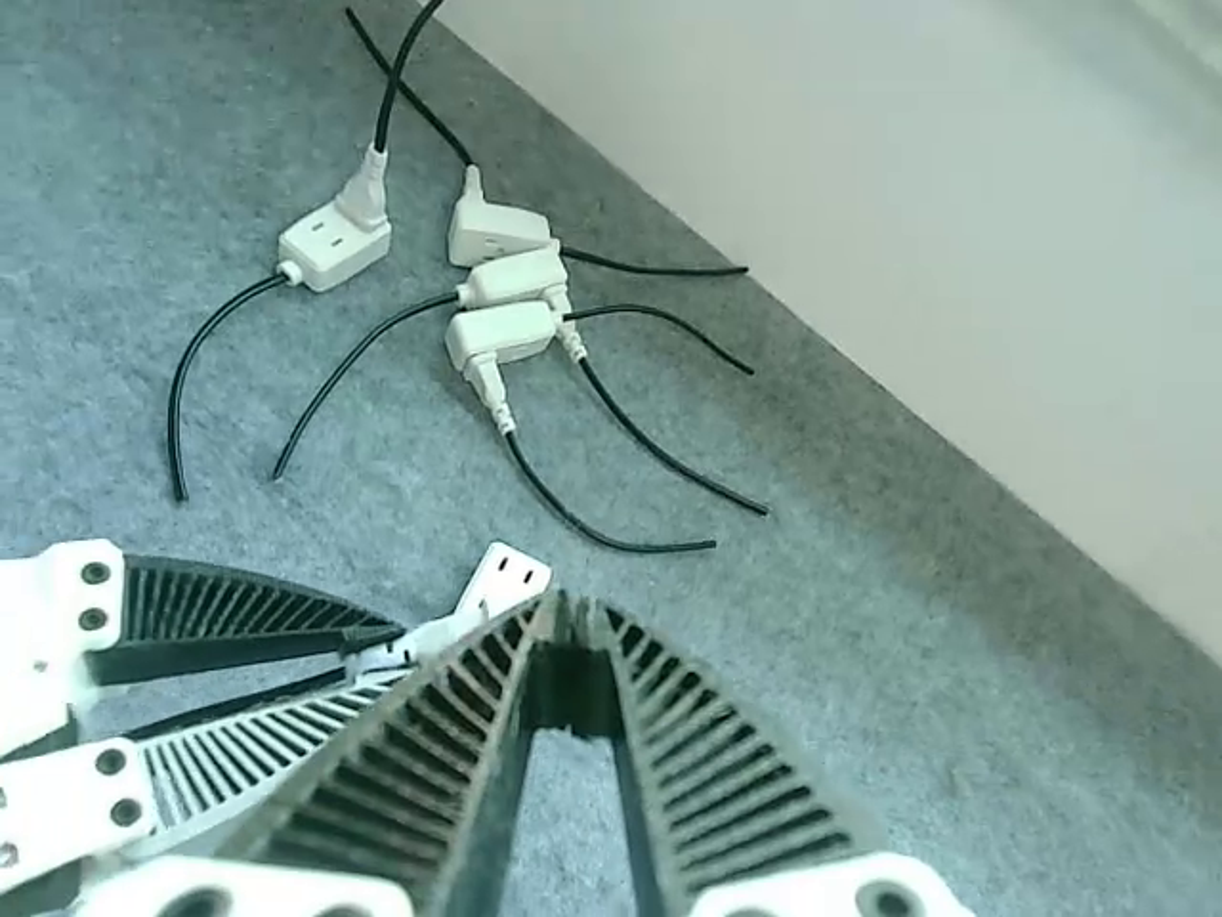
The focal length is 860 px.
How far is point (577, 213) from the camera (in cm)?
49.8
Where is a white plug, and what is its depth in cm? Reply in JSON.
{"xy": [485, 230], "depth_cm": 43.0}
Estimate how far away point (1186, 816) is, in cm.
46.8
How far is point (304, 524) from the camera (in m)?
0.360
